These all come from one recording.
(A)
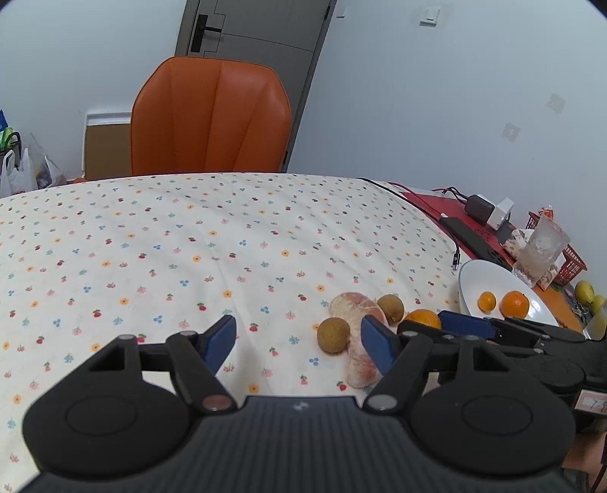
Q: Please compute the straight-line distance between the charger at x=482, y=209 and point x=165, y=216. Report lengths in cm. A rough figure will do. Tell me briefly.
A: Somewhere around 63 centimeters.
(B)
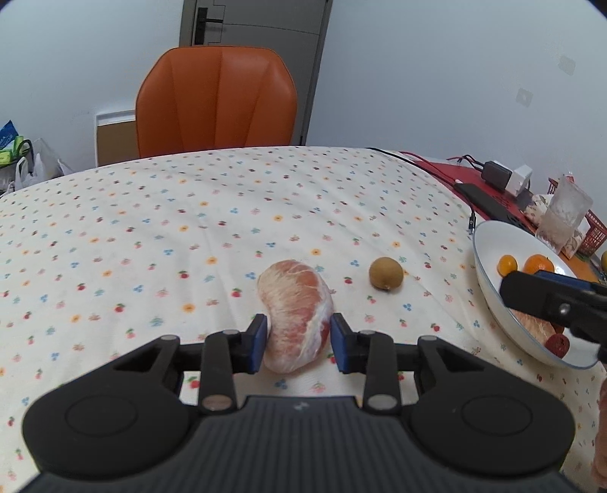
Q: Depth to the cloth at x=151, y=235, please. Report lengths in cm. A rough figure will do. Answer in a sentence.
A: The depth is 23 centimeters.
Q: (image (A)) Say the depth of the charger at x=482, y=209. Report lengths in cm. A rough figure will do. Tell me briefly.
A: Maybe 54 centimeters.
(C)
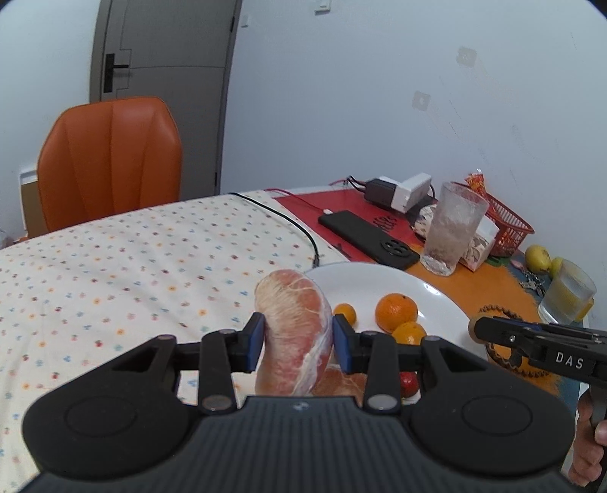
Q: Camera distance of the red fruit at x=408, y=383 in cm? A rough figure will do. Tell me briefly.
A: Roughly 20 centimeters from the viewpoint.
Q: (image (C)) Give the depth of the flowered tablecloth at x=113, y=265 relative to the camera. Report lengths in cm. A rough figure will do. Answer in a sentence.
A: I'd estimate 29 centimeters.
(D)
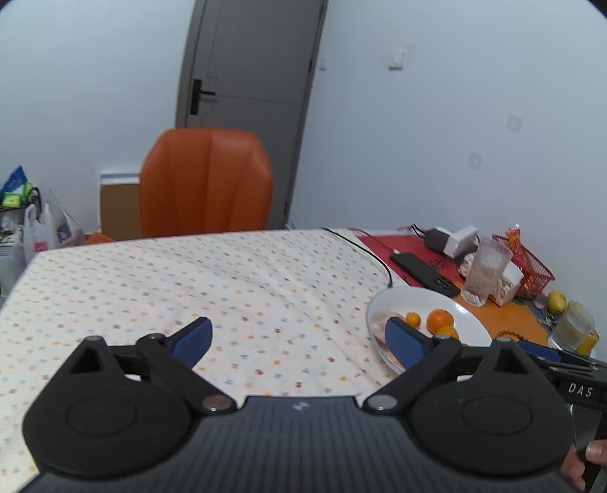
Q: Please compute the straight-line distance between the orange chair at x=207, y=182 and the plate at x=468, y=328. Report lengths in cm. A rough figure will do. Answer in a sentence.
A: It comes to 93 centimeters.
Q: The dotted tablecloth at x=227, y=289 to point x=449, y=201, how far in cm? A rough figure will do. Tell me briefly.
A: 86 centimeters
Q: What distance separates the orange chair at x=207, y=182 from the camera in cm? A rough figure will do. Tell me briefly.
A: 97 centimeters.
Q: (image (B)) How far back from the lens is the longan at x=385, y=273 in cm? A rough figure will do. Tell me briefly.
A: Close to 21 centimeters.
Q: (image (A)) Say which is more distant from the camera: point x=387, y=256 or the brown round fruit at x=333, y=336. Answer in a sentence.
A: Point x=387, y=256 is further away.
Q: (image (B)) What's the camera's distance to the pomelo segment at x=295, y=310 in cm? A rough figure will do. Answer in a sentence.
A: The pomelo segment at x=295, y=310 sits about 15 centimeters away.
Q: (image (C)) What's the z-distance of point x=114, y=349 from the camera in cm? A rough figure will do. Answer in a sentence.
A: It's 20 centimeters away.
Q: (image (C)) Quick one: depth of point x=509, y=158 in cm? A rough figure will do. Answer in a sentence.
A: It's about 53 centimeters away.
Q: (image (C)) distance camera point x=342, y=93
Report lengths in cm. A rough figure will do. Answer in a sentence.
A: I'd say 90 centimeters.
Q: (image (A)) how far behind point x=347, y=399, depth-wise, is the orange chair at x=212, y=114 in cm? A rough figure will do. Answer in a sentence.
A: It's 71 centimeters farther away.
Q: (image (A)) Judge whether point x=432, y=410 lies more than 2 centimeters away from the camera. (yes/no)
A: Yes.
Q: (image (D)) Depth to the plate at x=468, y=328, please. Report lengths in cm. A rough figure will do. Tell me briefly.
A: Roughly 38 centimeters from the viewpoint.
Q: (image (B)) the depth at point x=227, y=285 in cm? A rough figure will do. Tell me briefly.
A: Roughly 20 centimeters from the viewpoint.
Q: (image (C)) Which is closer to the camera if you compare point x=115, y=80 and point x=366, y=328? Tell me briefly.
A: Point x=366, y=328, I think.
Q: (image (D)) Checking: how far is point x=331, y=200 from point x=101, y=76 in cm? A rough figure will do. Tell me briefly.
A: 167 centimeters or so.
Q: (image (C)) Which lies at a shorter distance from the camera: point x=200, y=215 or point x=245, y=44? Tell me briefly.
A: Going with point x=200, y=215.
